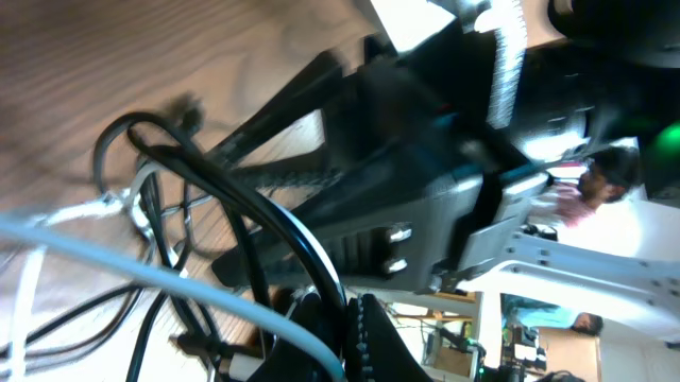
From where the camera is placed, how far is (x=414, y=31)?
9.5cm

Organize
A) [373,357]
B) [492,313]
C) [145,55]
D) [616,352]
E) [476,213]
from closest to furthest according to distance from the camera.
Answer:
1. [373,357]
2. [476,213]
3. [145,55]
4. [492,313]
5. [616,352]

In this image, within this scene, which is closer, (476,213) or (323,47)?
(476,213)

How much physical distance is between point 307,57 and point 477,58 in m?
0.32

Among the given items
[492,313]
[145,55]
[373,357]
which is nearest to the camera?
[373,357]

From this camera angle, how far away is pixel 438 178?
96 mm

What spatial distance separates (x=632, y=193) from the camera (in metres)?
0.16

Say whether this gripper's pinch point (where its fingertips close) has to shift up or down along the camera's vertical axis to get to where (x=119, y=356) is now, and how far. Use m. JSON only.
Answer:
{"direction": "down", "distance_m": 0.072}

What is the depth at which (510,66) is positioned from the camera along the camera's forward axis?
102 mm

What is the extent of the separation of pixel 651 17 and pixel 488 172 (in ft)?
0.26

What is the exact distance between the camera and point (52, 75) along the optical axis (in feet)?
0.61

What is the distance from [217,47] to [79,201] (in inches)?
6.29

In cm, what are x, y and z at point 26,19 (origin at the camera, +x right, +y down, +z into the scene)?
(-16.4, -8.9, 17.8)

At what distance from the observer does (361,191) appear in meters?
0.10

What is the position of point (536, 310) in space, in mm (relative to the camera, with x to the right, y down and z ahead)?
(1274, 783, 2256)

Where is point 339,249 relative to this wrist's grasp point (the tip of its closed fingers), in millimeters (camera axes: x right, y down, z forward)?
(0, -13, 26)

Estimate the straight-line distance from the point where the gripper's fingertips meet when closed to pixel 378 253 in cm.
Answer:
3.2

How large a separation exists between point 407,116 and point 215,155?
8.5cm

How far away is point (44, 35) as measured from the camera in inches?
7.24

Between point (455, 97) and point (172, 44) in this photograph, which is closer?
point (455, 97)

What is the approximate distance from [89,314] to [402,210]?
0.21 metres

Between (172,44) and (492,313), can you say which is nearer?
(172,44)

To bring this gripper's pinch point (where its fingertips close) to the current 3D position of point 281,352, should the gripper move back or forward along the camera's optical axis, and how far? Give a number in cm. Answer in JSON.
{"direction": "back", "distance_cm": 3.3}

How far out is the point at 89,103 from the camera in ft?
0.67

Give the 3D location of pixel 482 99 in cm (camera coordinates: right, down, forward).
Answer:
(4.5, -3.0, 11.1)

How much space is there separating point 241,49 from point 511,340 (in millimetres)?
2749

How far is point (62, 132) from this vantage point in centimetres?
19.1
